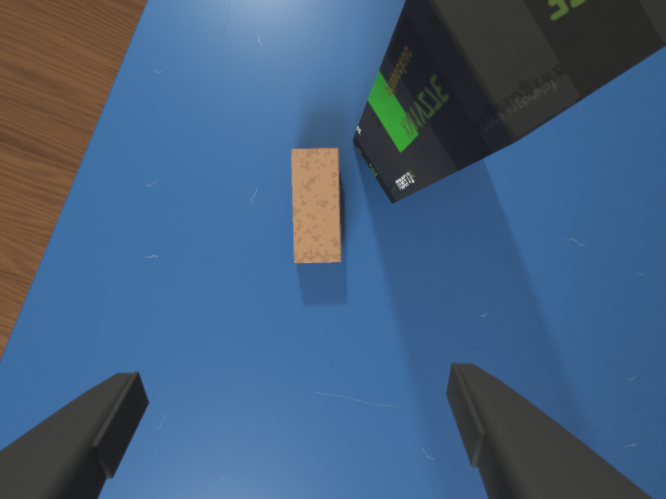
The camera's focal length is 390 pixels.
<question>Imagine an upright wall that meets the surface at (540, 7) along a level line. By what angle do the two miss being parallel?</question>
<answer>90 deg</answer>
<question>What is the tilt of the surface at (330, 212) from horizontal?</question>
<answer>0 deg</answer>
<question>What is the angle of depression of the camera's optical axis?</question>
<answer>87 deg</answer>
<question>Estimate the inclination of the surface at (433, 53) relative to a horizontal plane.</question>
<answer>90 deg</answer>
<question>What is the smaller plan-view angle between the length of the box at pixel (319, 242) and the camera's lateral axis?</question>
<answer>88 deg</answer>
